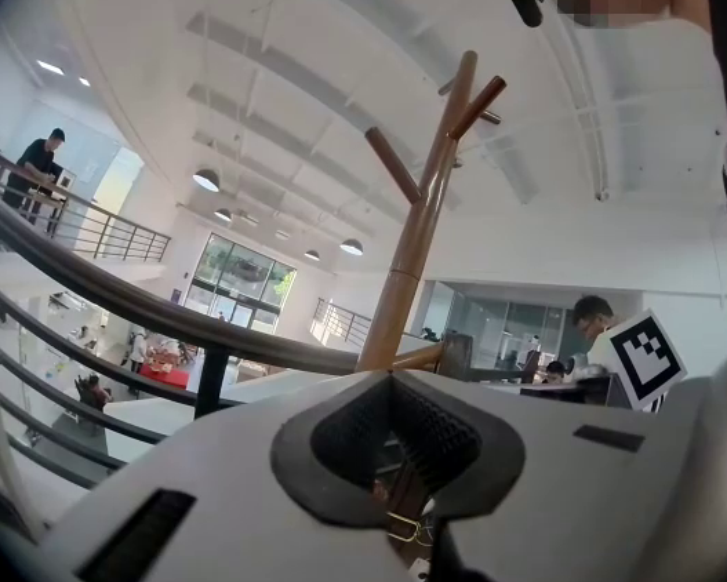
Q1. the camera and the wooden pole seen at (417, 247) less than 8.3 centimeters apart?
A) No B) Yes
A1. A)

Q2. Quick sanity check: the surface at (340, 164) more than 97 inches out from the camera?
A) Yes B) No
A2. A)

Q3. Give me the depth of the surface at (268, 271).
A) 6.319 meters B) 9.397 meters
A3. A)

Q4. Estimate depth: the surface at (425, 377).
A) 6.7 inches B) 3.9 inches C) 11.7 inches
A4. B)

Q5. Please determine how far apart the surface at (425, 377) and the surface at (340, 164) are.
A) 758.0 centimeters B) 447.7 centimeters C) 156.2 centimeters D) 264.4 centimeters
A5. B)

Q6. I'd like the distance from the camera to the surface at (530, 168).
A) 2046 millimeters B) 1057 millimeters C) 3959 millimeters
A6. A)

